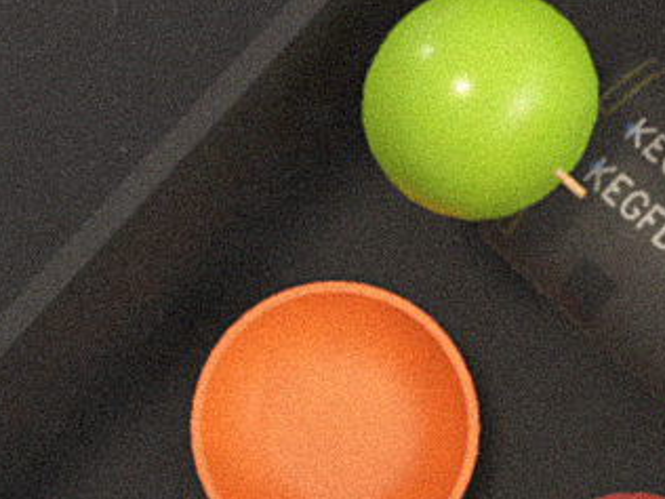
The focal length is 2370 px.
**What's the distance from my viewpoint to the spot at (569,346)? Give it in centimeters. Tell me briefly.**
The z-distance from the camera to the spot at (569,346) is 76.6 centimeters.

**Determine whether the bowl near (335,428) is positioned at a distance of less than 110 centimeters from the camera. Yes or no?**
yes

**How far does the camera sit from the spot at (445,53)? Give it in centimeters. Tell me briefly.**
Looking through the camera, the spot at (445,53) is about 64.5 centimeters away.

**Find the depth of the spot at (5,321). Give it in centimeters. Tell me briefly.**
From the lens, the spot at (5,321) is about 67.5 centimeters away.

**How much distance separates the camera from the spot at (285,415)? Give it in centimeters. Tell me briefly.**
The spot at (285,415) has a depth from the camera of 77.4 centimeters.

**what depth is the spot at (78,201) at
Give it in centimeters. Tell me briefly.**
The spot at (78,201) sits 80.1 centimeters from the camera.

